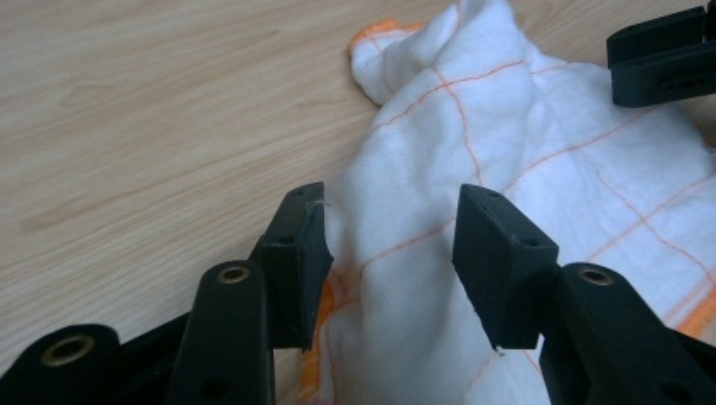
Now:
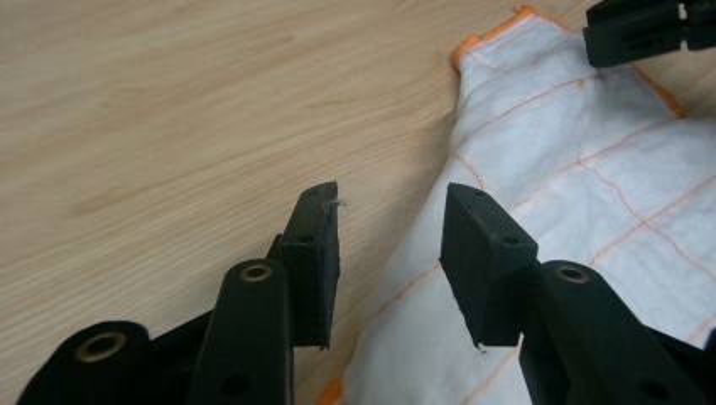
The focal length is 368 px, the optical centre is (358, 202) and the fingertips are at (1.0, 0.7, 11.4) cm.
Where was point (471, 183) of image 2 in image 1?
[478, 184]
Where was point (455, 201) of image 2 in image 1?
[469, 202]
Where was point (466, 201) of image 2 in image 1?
[481, 202]
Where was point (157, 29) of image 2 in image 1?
[127, 20]
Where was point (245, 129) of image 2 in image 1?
[227, 130]
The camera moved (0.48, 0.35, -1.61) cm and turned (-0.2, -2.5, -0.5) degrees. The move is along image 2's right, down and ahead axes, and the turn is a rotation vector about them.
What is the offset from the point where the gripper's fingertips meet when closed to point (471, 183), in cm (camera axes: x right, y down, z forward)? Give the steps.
Match in image 1: (478, 184)
Lens distortion: small
With the camera's turn undone = (478, 184) rotated by (0.2, 2.5, 0.5) degrees = (496, 184)
Parallax in x = 496 - 471 = 25 px
Pixels from centre = 496 - 358 = 138 px
Depth = (focal length * move right - pixels from centre * move ahead) / parallax = (368 * 0.48 - 138 * (-1.61)) / 25 = (176.64 - (-222.18)) / 25 = 398.82 / 25 = 16.0 cm
Right of the camera = (x - centre x) * depth / focal length = (471 - 358) * 16.0 / 368 = 4.9 cm
Down from the camera = (y - centre y) * depth / focal length = (183 - 202) * 16.0 / 368 = -0.8 cm
Offset = (right, down, depth) - fingertips = (4.9, -0.8, 16.0) - (1.0, 0.7, 11.4) = (3.9, -1.5, 4.6) cm
Is that point where the fingertips would close? no
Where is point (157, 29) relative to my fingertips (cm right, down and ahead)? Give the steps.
Match in image 1: (127, 20)
Lens distortion: small
With the camera's turn undone = (127, 20) rotated by (0.2, 2.5, 0.5) degrees = (150, 21)
Parallax in y = 21 - 29 = -8 px, too small to triangulate
Estimated depth ~ 21.9 cm
Right of the camera ~ -12.1 cm
Down from the camera ~ -10.5 cm
Offset = (right, down, depth) - fingertips = (-12.1, -10.5, 21.9) - (1.0, 0.7, 11.4) = (-13.1, -11.2, 10.5) cm
Is that point where the fingertips would close? no
